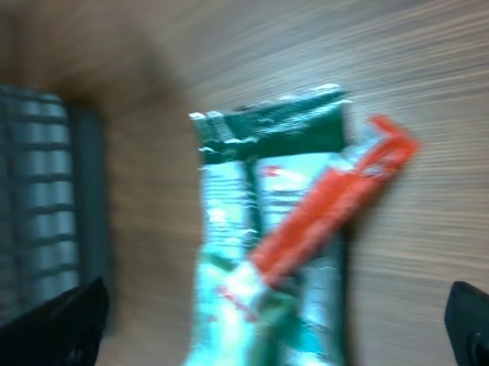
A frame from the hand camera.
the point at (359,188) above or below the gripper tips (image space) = above
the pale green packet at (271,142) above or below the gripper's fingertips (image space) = above
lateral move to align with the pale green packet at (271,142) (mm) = left: 5
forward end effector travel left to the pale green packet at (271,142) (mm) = 171
